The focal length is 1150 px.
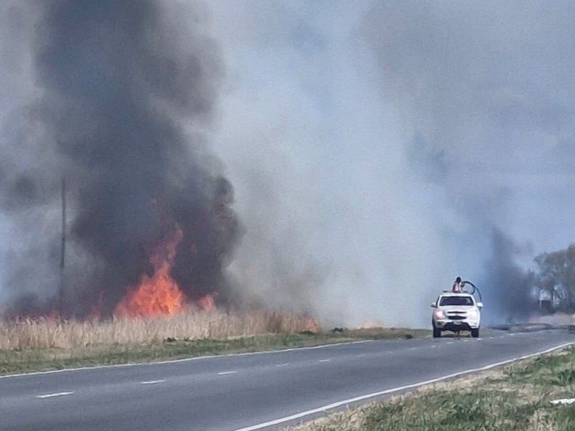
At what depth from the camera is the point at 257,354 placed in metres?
29.1

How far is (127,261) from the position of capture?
4906 centimetres

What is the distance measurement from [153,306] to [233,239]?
9357 millimetres

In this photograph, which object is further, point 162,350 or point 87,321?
point 87,321

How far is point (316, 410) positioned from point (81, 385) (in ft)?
15.8

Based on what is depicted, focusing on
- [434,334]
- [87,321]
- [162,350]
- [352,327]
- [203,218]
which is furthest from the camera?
[352,327]

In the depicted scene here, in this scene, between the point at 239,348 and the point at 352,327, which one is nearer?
the point at 239,348

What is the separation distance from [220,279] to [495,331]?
13.2 meters

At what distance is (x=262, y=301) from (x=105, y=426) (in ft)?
152

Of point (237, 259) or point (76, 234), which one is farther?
point (237, 259)

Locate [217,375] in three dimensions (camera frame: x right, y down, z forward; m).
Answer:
(-1.30, 2.99, 21.36)

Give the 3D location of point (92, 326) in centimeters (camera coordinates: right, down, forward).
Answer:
(-570, 325, 3351)

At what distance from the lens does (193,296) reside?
49.6 meters

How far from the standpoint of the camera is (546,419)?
13.0 metres

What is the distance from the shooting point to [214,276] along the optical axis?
5250cm

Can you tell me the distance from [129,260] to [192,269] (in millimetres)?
2918

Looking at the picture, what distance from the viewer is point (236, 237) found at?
5645 centimetres

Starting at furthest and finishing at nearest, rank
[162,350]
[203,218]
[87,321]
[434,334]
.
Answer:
[203,218]
[434,334]
[87,321]
[162,350]

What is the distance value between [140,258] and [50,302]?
4.25 m

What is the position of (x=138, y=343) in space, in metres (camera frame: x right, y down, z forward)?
(-4.20, 3.62, 32.36)

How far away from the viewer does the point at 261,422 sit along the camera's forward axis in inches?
555

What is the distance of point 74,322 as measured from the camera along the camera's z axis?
110 ft

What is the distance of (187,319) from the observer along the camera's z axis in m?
38.0
